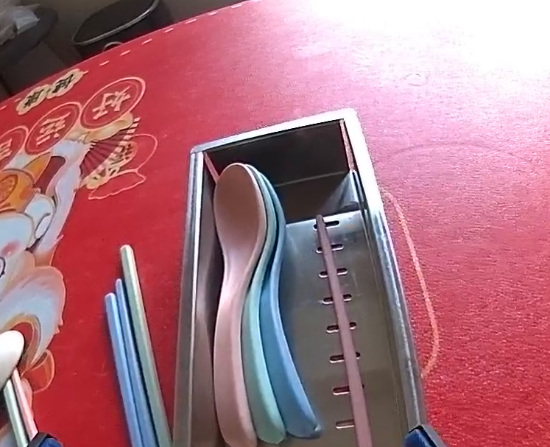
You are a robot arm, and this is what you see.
Prompt: Measure the surface at (256, 428) to the steel tray seen at (403, 347), straight line. (Unit: cm)
Response: 7

Prompt: What depth does the camera see the surface at (223, 19) at in cm?
Response: 47

Prompt: Let me know the depth of the steel tray seen at (403, 347). (Unit: cm)
Response: 16

Prompt: From the camera, how far is the surface at (202, 204) in cm?
Response: 24

Prompt: How far does the surface at (256, 428) lie from the point of view of this shot in cm?
Response: 18

Prompt: Can you tell how far the surface at (503, 355) is from the camera in cm?
Response: 18

Prompt: Depth ordering question: the surface at (48, 52) in front of the surface at (462, 383) relative to the camera? Answer yes or no.
Response: No.

Prompt: Depth reading at the surface at (199, 429) in cm?
Response: 17

